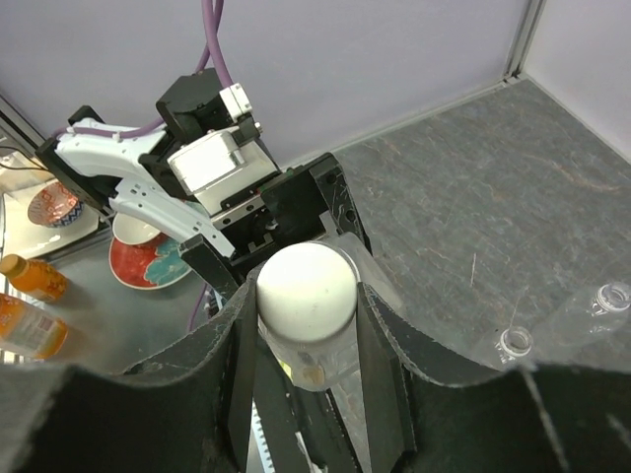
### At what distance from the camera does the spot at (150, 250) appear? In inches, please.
about 30.7 inches

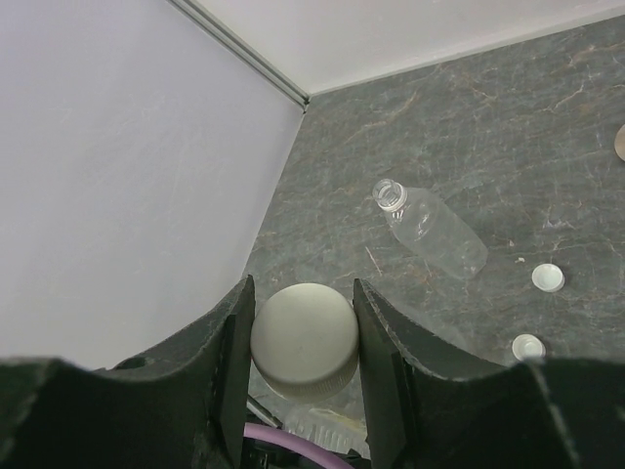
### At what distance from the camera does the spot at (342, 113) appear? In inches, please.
about 34.1 inches

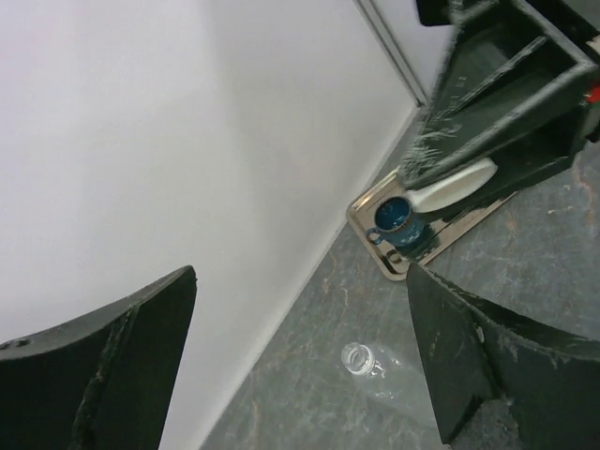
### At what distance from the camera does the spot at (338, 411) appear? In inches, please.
about 23.3 inches

